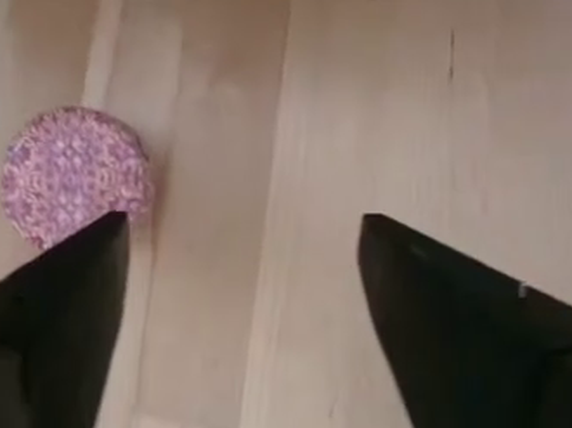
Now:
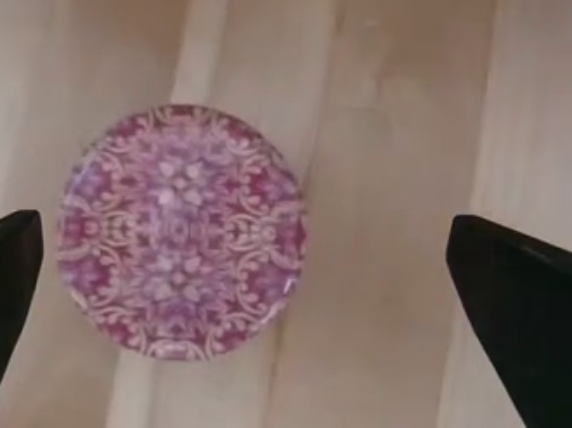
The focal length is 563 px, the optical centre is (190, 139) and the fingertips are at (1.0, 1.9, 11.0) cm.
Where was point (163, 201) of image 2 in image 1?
[60, 163]
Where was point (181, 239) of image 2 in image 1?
[71, 185]
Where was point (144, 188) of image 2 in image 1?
[49, 156]
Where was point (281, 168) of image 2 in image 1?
[127, 140]
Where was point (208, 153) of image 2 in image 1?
[84, 133]
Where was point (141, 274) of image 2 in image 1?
[49, 207]
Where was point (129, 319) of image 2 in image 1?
[43, 233]
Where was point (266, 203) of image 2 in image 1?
[118, 161]
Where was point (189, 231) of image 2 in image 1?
[76, 180]
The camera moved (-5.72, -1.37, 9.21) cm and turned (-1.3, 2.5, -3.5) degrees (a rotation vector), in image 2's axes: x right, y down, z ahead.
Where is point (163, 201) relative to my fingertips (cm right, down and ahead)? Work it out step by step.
In image 1: (60, 163)
Lens distortion: small
Without the rotation = (60, 163) rotated by (1.3, -2.5, 3.5) degrees = (33, 142)
Parallax in x = 33 - 163 = -130 px
Pixels from centre = 33 - 190 = -157 px
Depth = (focal length * move right - pixels from centre * move ahead) / parallax = (563 * (-5.72) - (-157) * 9.21) / (-130) = (-3220.36 - (-1445.97)) / (-130) = -1774.39 / (-130) = 13.6 cm
Right of the camera = (x - centre x) * depth / focal length = (163 - 190) * 13.6 / 563 = -0.7 cm
Down from the camera = (y - centre y) * depth / focal length = (201 - 139) * 13.6 / 563 = 1.5 cm
Offset = (right, down, depth) - fingertips = (-0.7, 1.5, 13.6) - (1.0, 1.9, 11.0) = (-1.7, -0.4, 2.6) cm
Would the fingertips close on that exact spot? no
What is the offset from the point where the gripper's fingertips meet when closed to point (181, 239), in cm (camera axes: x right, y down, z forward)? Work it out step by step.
In image 1: (71, 185)
Lens distortion: small
Without the rotation = (71, 185) rotated by (1.3, -2.5, 3.5) degrees = (43, 164)
Parallax in x = 43 - 181 = -138 px
Pixels from centre = 43 - 190 = -147 px
Depth = (focal length * move right - pixels from centre * move ahead) / parallax = (563 * (-5.72) - (-147) * 9.21) / (-138) = (-3220.36 - (-1353.87)) / (-138) = -1866.49 / (-138) = 13.5 cm
Right of the camera = (x - centre x) * depth / focal length = (181 - 190) * 13.5 / 563 = -0.2 cm
Down from the camera = (y - centre y) * depth / focal length = (239 - 139) * 13.5 / 563 = 2.4 cm
Offset = (right, down, depth) - fingertips = (-0.2, 2.4, 13.5) - (1.0, 1.9, 11.0) = (-1.2, 0.5, 2.5) cm
Would the fingertips close on that exact spot? no
